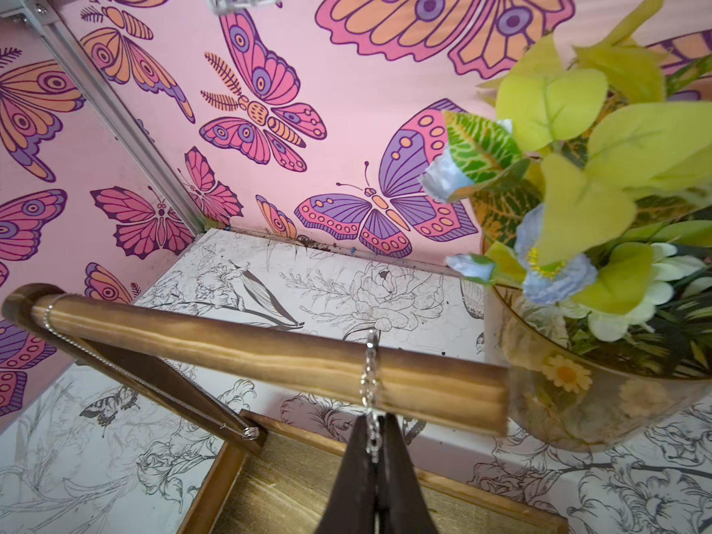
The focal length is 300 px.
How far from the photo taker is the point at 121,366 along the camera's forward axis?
0.202m

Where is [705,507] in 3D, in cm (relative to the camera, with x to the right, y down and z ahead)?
(26.7, 17.2, 21.6)

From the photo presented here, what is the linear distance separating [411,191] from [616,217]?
12.23 inches

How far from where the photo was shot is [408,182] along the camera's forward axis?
0.381 meters

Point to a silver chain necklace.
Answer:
(369,365)

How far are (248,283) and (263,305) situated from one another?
0.060 metres

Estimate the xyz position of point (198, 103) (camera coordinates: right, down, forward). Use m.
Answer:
(-0.234, -0.228, 0.461)

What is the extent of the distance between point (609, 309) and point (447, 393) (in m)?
0.126

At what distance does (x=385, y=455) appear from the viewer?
77mm

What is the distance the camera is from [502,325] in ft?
0.717

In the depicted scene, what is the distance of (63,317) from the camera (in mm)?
151

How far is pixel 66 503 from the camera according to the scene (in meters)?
0.356

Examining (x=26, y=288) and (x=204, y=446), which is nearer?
(x=26, y=288)

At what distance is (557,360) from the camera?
17.9 cm

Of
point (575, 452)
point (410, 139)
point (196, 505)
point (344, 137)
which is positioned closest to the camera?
point (575, 452)

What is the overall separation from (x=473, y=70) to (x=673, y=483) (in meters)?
0.363

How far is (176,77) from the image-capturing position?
1.456 feet

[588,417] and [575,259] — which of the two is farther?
[588,417]
